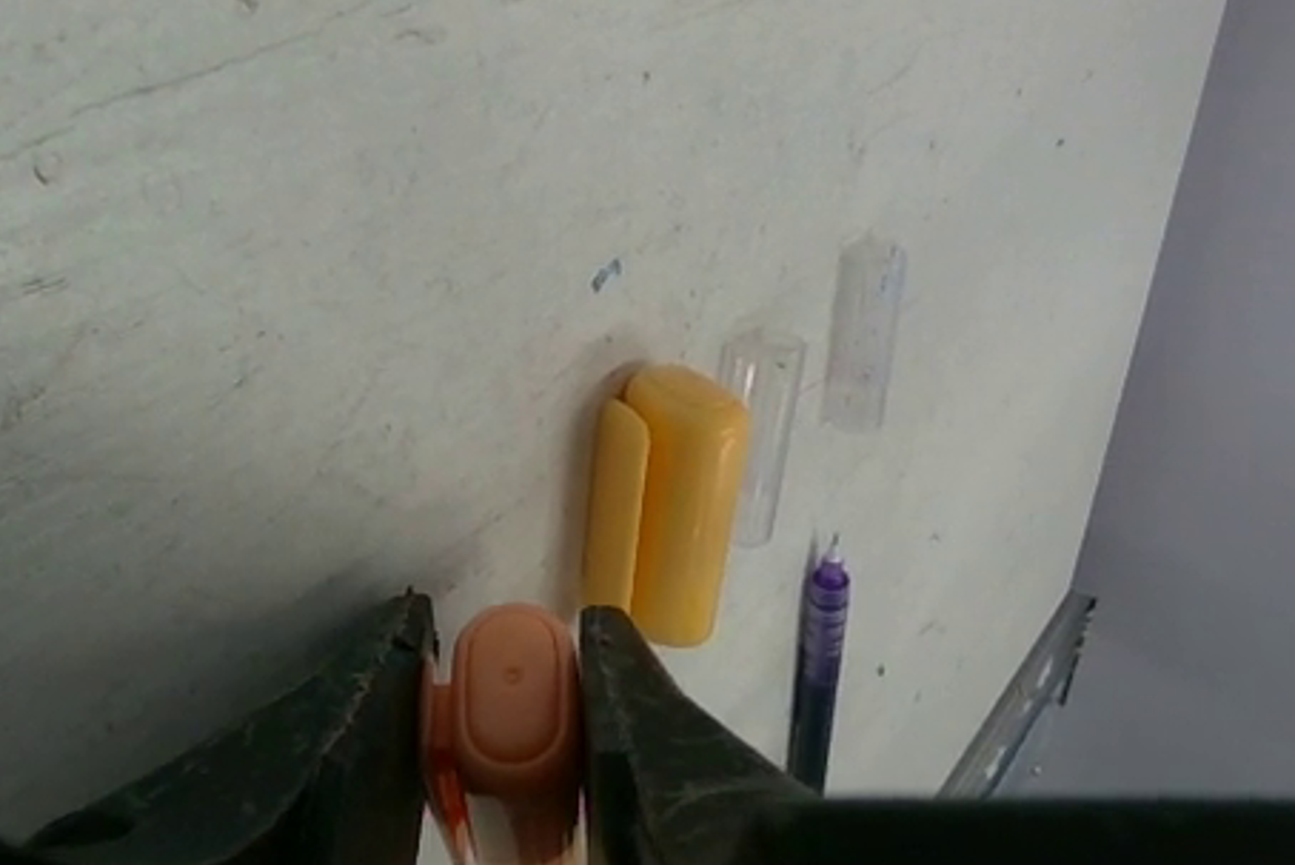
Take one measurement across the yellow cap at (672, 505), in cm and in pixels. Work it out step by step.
Physical size: about 2.2 cm
Edge pixels: (592, 490), (732, 517)
Size in the image = sqrt((732 - 592)^2 + (517 - 490)^2) = 143 px
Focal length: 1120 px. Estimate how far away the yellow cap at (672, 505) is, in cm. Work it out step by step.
Depth = focal length * physical size / size in the image = 1120 * 2.2 / 143 = 17.2 cm
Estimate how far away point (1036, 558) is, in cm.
50.9
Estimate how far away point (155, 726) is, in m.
0.12
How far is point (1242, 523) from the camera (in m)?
0.58
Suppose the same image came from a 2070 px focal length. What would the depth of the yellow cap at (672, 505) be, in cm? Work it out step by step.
Depth = focal length * physical size / size in the image = 2070 * 2.2 / 143 = 31.8 cm
